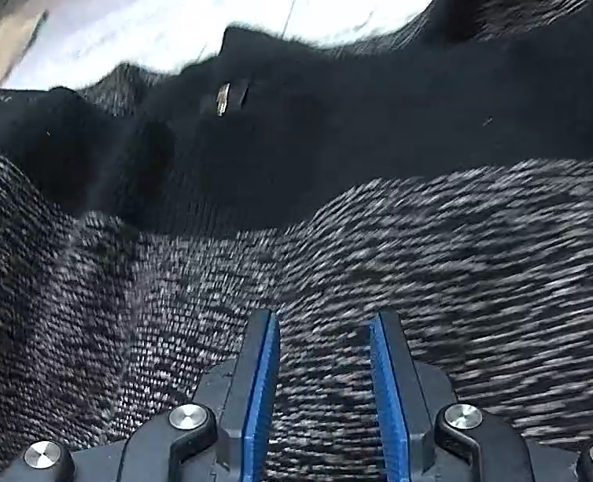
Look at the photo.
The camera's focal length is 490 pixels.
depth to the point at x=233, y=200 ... 20.8 centimetres
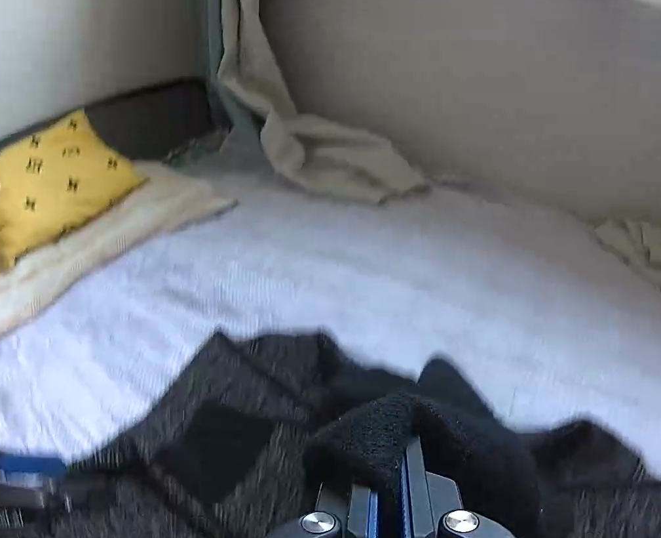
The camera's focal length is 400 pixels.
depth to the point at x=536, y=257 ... 57.4 centimetres
